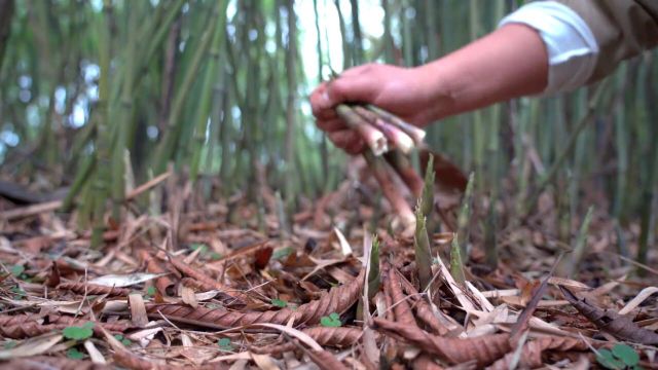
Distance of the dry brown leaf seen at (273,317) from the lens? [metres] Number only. 0.68
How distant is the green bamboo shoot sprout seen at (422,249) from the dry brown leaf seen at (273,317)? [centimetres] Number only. 13
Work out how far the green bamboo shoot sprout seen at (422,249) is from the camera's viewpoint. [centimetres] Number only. 69
